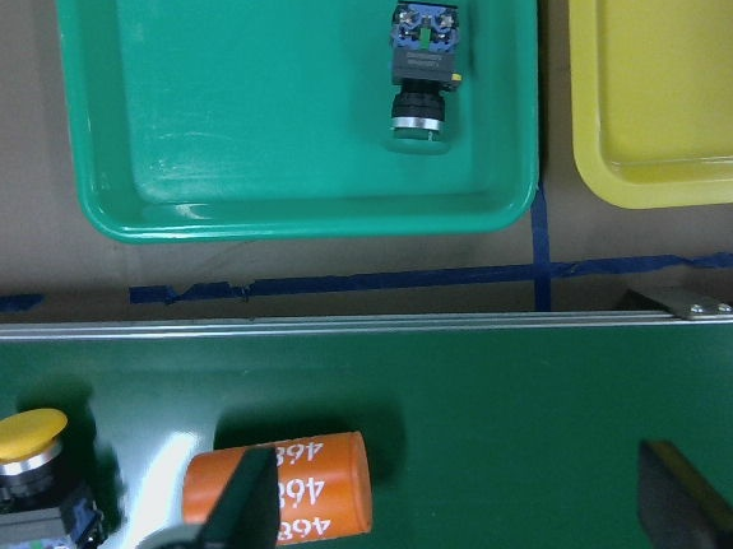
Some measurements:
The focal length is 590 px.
If the gripper and the plain orange cylinder @ (324, 484) were listed in the camera's left-to-right order, would the plain orange cylinder @ (324, 484) come first? yes
To get the yellow-capped button @ (29, 431) out of the picture by the shortest sideways route, do I slide it right or left? left
If the arm must approach the plain orange cylinder @ (324, 484) from the side without crossing over the yellow-capped button @ (29, 431) in the image, should it come from the left or right? right
